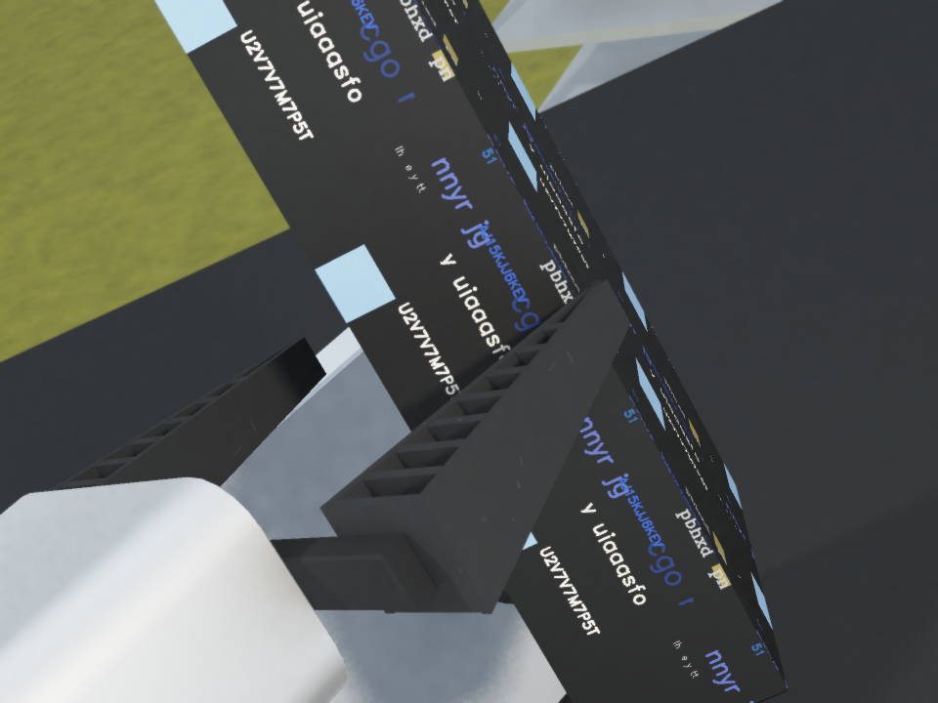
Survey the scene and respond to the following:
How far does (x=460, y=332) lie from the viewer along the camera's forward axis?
1.023ft

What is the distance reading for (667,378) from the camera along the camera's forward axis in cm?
38.9

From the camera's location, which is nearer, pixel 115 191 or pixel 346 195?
pixel 346 195

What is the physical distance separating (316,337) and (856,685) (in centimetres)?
38.2

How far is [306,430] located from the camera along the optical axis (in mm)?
494

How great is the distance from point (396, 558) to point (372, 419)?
0.855 ft

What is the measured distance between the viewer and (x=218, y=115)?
3.578 metres

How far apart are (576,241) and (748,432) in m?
0.371

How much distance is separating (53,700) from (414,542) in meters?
0.056

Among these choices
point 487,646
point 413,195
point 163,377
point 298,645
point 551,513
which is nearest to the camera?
point 298,645

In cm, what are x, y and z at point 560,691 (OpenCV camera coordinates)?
(3.2, 11.8, 60.3)

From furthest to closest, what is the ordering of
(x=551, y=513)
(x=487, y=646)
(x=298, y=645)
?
(x=487, y=646) → (x=551, y=513) → (x=298, y=645)

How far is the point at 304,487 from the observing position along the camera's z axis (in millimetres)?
498

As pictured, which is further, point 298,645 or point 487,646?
point 487,646

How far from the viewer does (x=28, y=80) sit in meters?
4.126

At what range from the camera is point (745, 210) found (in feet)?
2.783

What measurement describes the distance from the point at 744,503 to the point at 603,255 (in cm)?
30.7

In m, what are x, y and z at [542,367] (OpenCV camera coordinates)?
(0.012, 0.003, 0.284)

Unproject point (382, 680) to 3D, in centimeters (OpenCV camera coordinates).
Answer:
(-2.7, 10.1, 53.5)

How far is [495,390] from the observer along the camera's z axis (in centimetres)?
29.0

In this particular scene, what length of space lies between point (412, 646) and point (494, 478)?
289 millimetres

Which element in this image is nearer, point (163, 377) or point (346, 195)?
point (346, 195)

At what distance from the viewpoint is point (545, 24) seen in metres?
1.951
